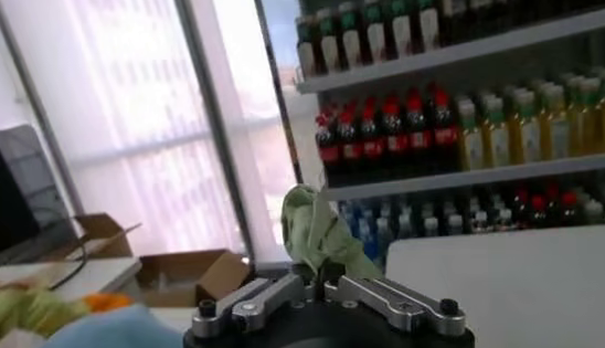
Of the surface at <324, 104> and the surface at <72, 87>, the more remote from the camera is the surface at <72, 87>.
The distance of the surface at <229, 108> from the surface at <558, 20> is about 1.42 m.
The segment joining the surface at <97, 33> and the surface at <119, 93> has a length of 0.34 m.
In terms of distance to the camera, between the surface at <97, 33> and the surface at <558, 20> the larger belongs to the surface at <97, 33>.
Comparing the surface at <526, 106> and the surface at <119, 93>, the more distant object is the surface at <119, 93>.
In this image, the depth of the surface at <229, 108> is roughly 1.91 m.
